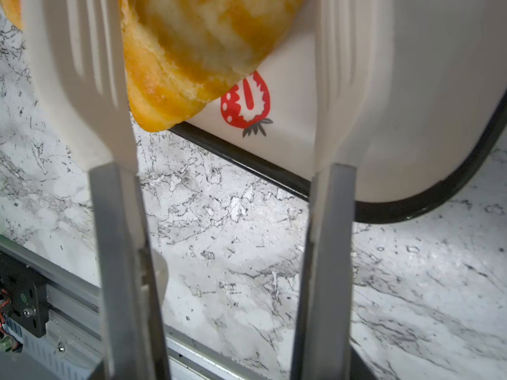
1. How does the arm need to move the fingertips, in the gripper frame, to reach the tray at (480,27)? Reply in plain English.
The fingertips need to go 89 millimetres to the right, 82 millimetres up and 63 millimetres forward.
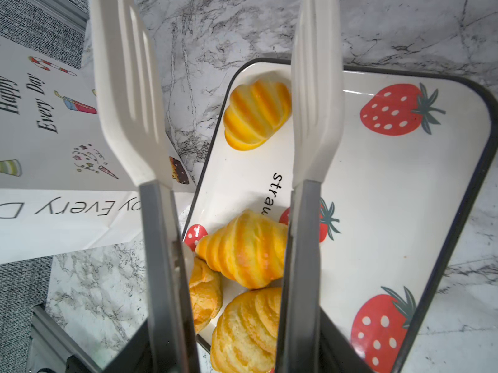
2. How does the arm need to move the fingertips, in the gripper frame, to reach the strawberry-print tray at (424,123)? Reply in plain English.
The fingertips need to go 163 millimetres to the right, 46 millimetres up and 134 millimetres forward.
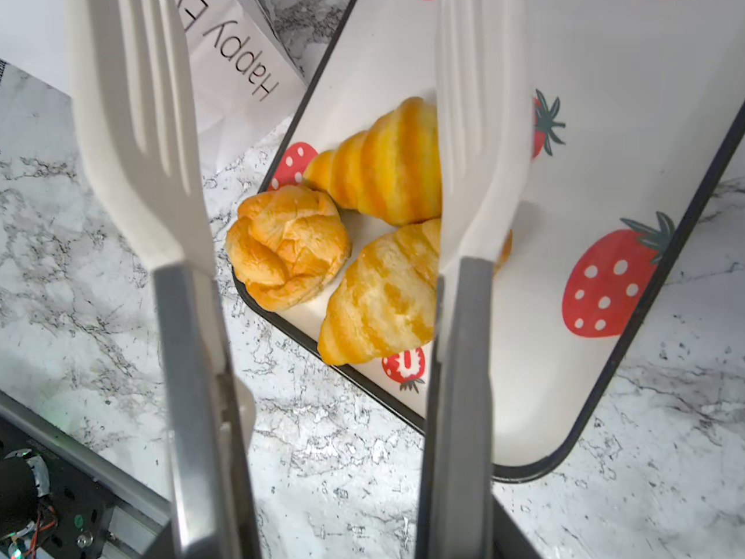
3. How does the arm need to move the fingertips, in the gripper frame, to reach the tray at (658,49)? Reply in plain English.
The fingertips need to go 190 millimetres to the right, 89 millimetres up and 216 millimetres forward.
